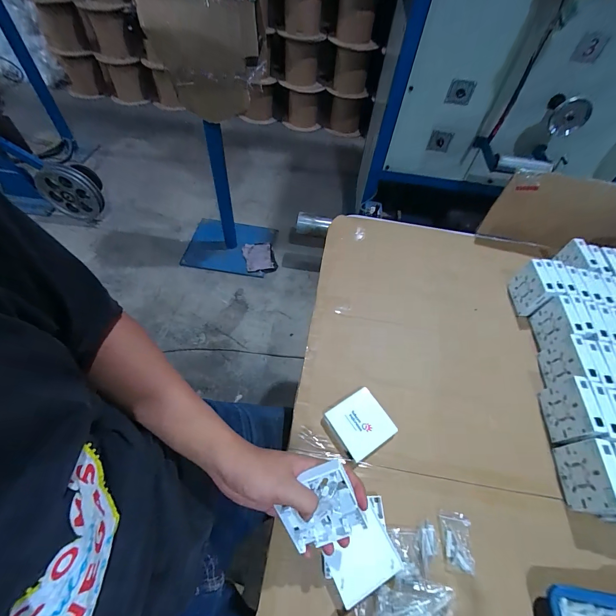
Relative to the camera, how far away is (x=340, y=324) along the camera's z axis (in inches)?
24.35

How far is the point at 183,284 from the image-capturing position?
1.56 metres

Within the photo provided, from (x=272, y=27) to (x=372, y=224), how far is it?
6.968 feet

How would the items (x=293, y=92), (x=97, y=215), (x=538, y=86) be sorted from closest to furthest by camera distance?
(x=538, y=86), (x=97, y=215), (x=293, y=92)

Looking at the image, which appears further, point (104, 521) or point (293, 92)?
point (293, 92)

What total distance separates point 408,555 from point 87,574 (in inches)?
14.61

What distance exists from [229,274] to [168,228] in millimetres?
526

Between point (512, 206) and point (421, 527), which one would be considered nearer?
point (421, 527)

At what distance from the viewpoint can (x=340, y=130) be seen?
8.320 feet

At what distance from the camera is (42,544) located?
18.1cm

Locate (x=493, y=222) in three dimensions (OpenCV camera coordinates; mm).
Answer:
(475, -219, 790)

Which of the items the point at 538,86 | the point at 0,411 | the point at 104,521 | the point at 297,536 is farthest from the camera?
the point at 538,86

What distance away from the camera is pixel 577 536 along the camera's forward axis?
17.06 inches

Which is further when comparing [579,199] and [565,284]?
[579,199]

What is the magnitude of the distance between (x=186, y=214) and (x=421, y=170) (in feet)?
4.39

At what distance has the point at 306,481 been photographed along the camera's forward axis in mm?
334

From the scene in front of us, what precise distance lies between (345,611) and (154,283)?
153.0 cm

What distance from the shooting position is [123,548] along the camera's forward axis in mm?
277

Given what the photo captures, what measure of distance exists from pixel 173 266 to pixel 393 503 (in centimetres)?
152.6

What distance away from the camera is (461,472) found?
0.48 meters

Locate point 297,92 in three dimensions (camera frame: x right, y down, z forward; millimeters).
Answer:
(-75, -1619, 2308)

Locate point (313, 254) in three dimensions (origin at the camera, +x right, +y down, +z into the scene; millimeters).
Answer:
(29, -291, 1680)

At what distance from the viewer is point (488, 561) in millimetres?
415
